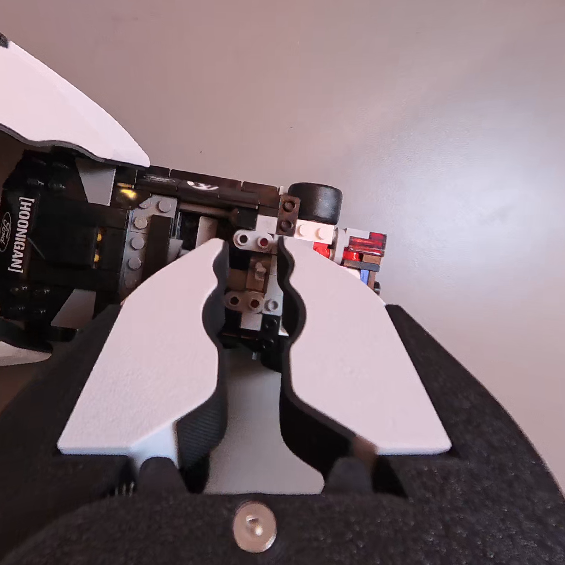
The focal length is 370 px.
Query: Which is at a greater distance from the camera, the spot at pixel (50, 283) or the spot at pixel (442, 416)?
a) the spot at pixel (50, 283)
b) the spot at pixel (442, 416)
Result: a
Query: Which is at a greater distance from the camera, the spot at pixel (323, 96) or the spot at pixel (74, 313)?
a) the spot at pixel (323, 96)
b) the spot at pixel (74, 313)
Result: a
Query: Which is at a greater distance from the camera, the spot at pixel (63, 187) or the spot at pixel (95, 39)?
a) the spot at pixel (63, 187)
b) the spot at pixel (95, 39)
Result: b
